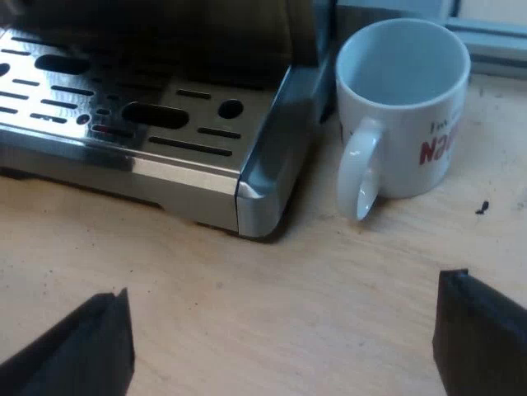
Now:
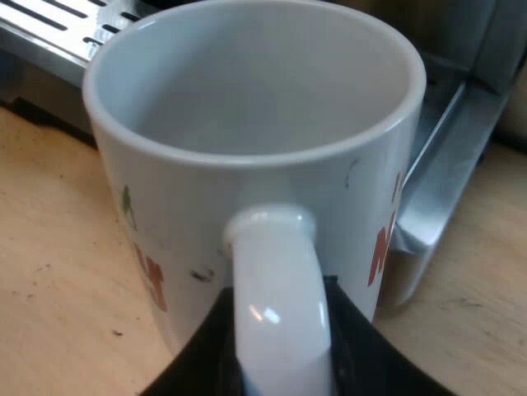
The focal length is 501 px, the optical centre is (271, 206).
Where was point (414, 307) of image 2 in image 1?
[292, 228]
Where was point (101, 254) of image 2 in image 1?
[85, 254]
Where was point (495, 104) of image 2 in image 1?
[315, 74]
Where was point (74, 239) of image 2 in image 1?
[66, 250]
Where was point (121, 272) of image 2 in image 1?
[100, 262]
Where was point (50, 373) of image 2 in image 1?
hidden
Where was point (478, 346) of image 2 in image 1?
[335, 240]
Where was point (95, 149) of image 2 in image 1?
[64, 185]
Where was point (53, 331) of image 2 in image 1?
[67, 309]
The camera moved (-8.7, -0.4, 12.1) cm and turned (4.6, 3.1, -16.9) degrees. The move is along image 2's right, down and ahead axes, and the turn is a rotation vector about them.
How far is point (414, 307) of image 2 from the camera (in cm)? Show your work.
In image 1: (292, 228)
Lens distortion: small
Without the rotation = (292, 228) rotated by (-4.6, -3.1, 16.9) degrees = (252, 269)
Disparity in x = 252 − 414 = -162 px
Pixels from centre = 252 − 271 = -19 px
Depth = (focal length × move right − pixels from centre × move ahead) / disparity = (501 × (-8.7) − (-19) × 12.1) / (-162) = (-4358.7 − (-229.9)) / (-162) = -4128.8 / (-162) = 25.5 cm
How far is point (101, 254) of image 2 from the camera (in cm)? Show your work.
In image 1: (85, 254)
Lens distortion: small
Without the rotation = (85, 254) rotated by (-4.6, -3.1, 16.9) degrees = (40, 234)
Disparity in x = 40 − 101 = -61 px
Pixels from centre = 40 − 271 = -231 px
Depth = (focal length × move right − pixels from centre × move ahead) / disparity = (501 × (-8.7) − (-231) × 12.1) / (-61) = (-4358.7 − (-2795.1)) / (-61) = -1563.6 / (-61) = 25.6 cm
